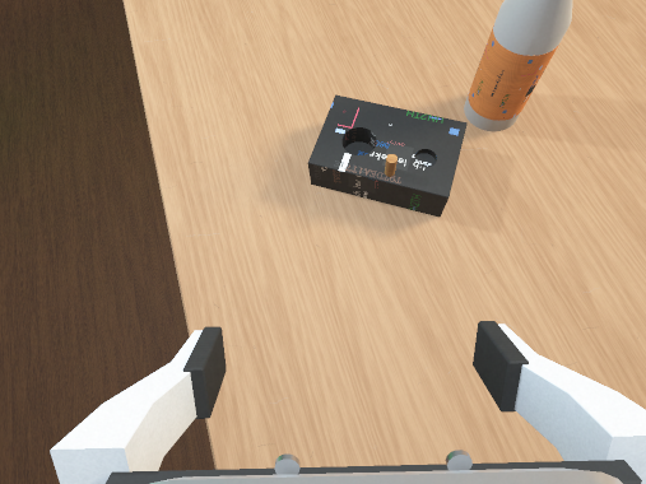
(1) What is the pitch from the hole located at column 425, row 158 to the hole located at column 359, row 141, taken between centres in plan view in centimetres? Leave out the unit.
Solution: 6
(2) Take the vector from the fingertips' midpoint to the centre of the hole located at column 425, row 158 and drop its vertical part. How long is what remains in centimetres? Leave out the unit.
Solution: 18
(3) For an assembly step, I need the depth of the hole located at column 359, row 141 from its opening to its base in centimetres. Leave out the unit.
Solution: 2
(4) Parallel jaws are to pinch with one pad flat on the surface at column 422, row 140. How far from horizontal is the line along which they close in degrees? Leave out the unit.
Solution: 90
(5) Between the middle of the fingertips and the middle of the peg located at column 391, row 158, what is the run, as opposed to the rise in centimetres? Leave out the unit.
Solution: 16
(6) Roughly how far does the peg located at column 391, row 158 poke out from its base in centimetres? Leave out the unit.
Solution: 2
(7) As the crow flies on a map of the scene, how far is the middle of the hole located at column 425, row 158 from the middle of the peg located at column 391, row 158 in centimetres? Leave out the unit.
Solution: 3
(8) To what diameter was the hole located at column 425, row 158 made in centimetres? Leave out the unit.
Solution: 2
